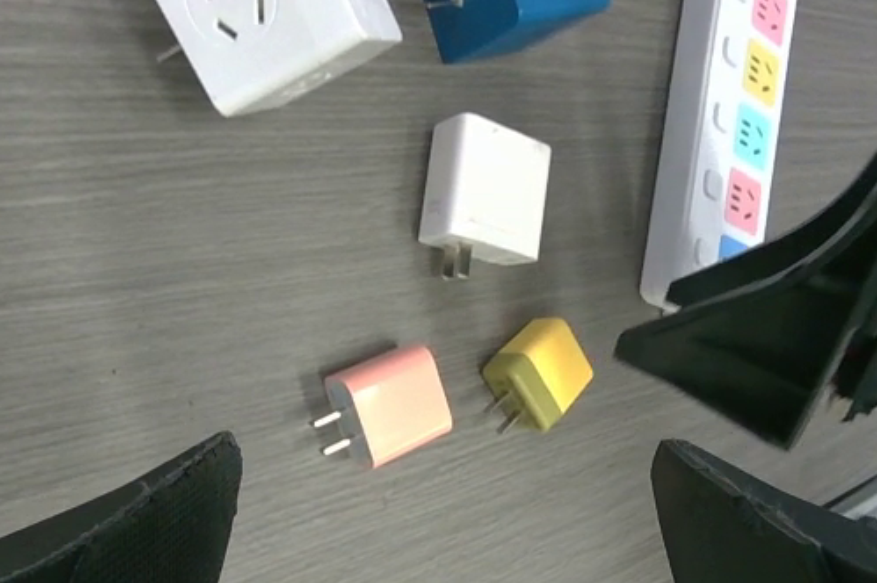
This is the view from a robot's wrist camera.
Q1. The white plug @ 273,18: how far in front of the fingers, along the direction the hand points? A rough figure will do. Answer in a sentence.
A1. Along the tool axis, the white plug @ 273,18 sits beyond the tool tip by 14 cm.

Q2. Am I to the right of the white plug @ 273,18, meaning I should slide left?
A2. Yes.

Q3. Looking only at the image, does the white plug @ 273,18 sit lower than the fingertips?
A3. No.

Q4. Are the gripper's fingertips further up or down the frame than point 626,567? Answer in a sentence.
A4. In the frame, the gripper's fingertips appear further up.

